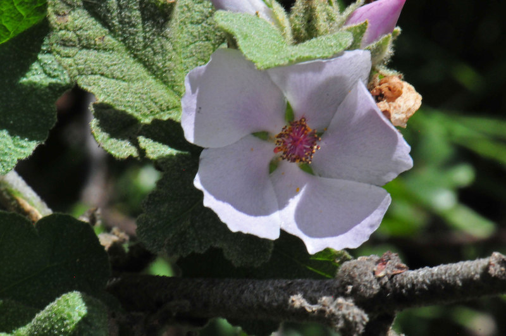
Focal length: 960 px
1. closest to cam between the fuzzy green leaf @ (274, 41) and the flower center?
fuzzy green leaf
2. Give me the direct distance from the brown dried pod @ (396, 99) to the purple tinged petal @ (327, 209). Measure in inches. Round it. Leave out the unit.
1
3. Estimate the real-world distance between the flower center @ (297, 142) and the fuzzy green leaf @ (274, 41). Measure in inches. Round it. Leave out the unit.
1
4. For a 3in opening, is the white flower narrow enough?
Yes
